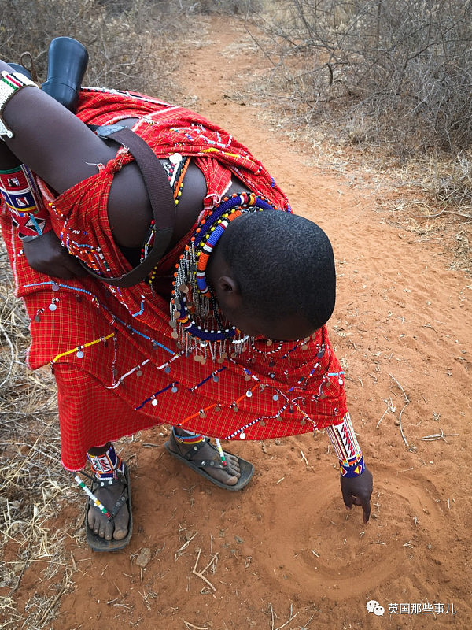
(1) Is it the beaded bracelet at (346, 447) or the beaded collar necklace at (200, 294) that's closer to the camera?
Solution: beaded collar necklace
